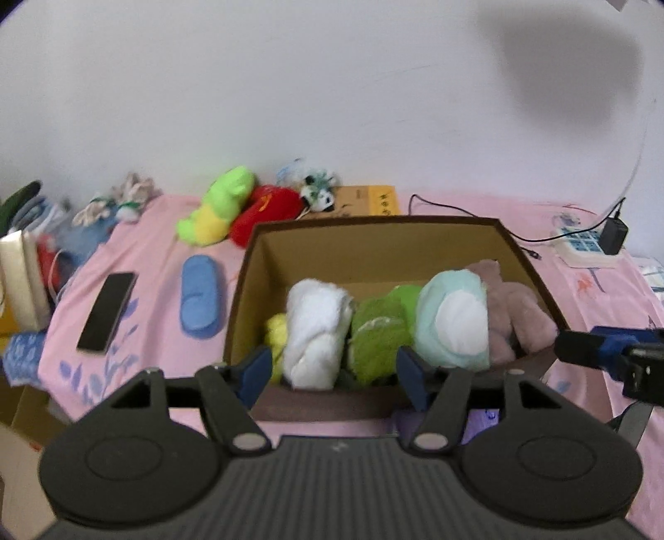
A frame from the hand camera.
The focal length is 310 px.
Query: Tell me how far it is between the cardboard box at (527,266) and the blue slipper at (201,297). Round it. Don't use digits.
Result: Forty-two centimetres.
Query: Tell me how far it is between the surface at (484,205) and the surface at (450,207). Round it. Don't use digits.
Result: Nine centimetres.
Query: Tell me how far it is between the surface at (123,410) and the surface at (166,238). Round it. Don't use digits.
Result: Fifty-six centimetres.
Query: Tell me how far it is between the surface at (386,130) and the surface at (300,99). Round it. Don't use digits.
Result: Eighteen centimetres.
